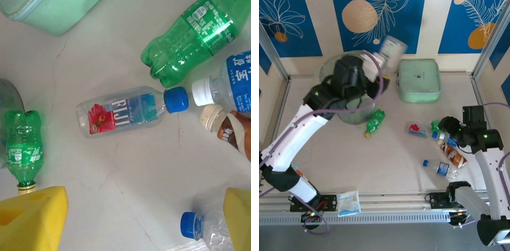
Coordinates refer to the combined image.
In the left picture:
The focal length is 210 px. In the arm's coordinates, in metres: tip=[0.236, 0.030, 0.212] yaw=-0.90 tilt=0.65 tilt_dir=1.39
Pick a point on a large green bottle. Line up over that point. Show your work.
Large green bottle: at (203, 32)
Where the gripper would land: (215, 148)
Gap right in the image ≈ -0.004 m
Gap up in the image ≈ 0.127 m
Image right, in the arm's axes = (cos(yaw), sin(yaw)) = (cos(-0.90), sin(-0.90)) = (0.622, -0.783)
Image up, in the arm's axes = (-sin(yaw), cos(yaw)) = (0.783, 0.622)
Move = gap right × image right + gap up × image up = -0.004 × (0.622, -0.783) + 0.127 × (0.783, 0.622) = (0.097, 0.082) m
New position = tip + move = (0.236, 0.030) + (0.097, 0.082) = (0.333, 0.112) m
Length of the move = √(0.097² + 0.082²) = 0.127 m
Lined up before the move (within 0.02 m)? 0.127 ≥ 0.02, so no
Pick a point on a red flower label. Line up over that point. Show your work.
Red flower label: at (101, 120)
Where the gripper would land: (215, 148)
Gap right in the image ≈ -0.143 m
Gap up in the image ≈ 0.036 m
Image right, in the arm's axes = (cos(yaw), sin(yaw)) = (cos(-0.90), sin(-0.90)) = (0.622, -0.783)
Image up, in the arm's axes = (-sin(yaw), cos(yaw)) = (0.783, 0.622)
Move = gap right × image right + gap up × image up = -0.143 × (0.622, -0.783) + 0.036 × (0.783, 0.622) = (-0.061, 0.134) m
New position = tip + move = (0.236, 0.030) + (-0.061, 0.134) = (0.175, 0.164) m
Length of the move = √((-0.061)² + 0.134²) = 0.147 m
Lined up before the move (within 0.02 m)? 0.147 ≥ 0.02, so no
